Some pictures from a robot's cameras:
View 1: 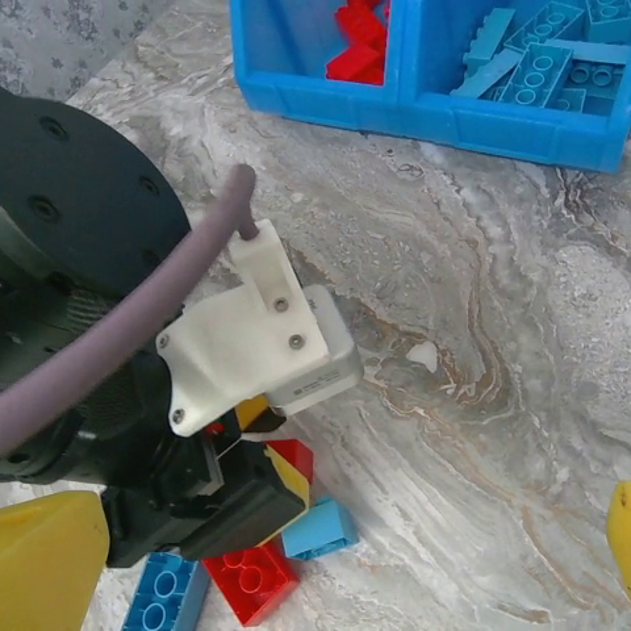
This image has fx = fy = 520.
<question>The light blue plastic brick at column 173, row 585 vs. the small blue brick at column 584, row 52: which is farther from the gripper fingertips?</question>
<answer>the small blue brick</answer>
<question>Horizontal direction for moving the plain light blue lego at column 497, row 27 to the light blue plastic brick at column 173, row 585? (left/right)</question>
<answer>left</answer>
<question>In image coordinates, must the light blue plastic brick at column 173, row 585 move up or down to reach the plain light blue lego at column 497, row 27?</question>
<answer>up</answer>
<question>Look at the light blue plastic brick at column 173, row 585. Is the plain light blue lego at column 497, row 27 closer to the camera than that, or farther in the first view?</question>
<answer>farther</answer>
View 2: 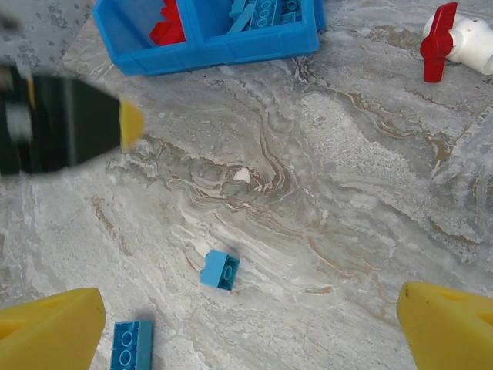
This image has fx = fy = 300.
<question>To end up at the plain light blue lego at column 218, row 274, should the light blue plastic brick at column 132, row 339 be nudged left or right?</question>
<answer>right</answer>
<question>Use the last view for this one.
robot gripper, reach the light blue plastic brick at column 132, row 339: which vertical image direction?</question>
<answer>down</answer>
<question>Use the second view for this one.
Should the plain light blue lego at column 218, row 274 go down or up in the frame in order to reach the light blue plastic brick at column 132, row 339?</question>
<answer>down</answer>
